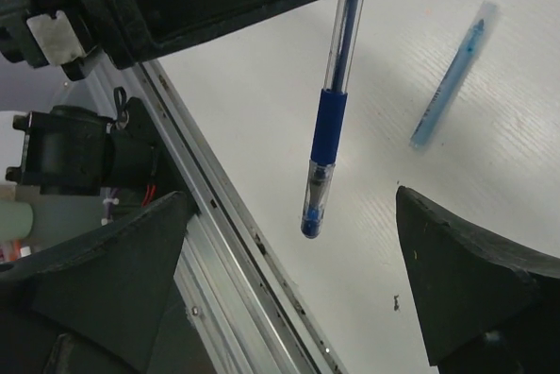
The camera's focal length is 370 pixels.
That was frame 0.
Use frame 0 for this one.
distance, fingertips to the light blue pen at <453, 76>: 19cm.
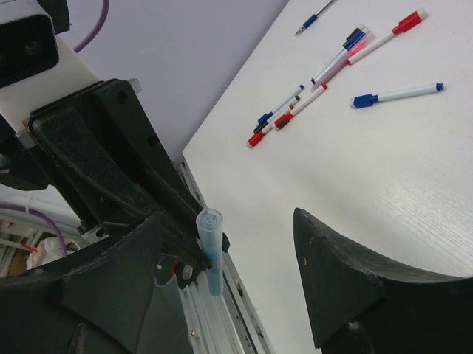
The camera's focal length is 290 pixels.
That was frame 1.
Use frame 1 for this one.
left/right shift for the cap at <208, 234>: 1cm left.
